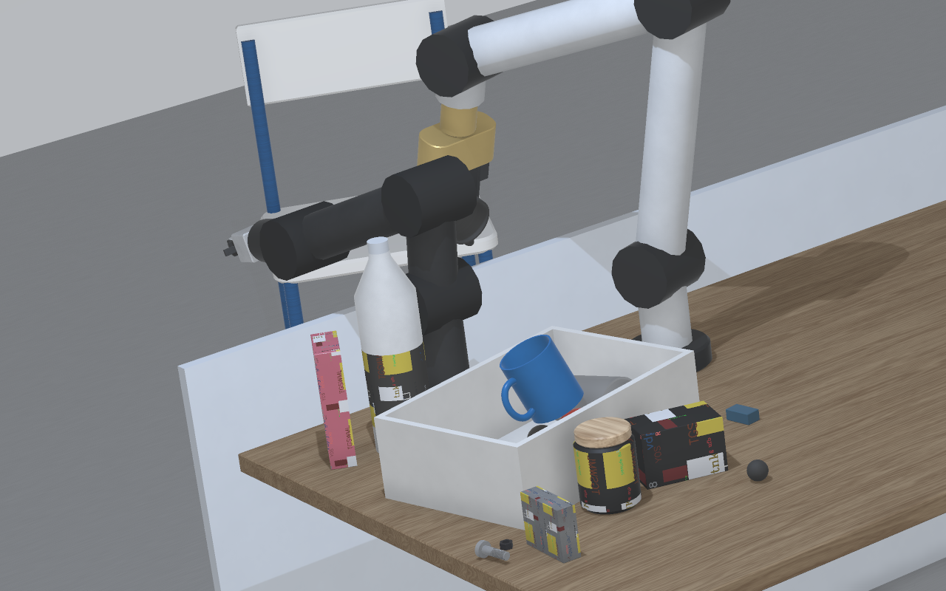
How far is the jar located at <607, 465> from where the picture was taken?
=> 4.30 m
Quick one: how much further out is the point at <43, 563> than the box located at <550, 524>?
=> 2.02 m
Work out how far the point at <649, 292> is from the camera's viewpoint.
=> 4.75 m
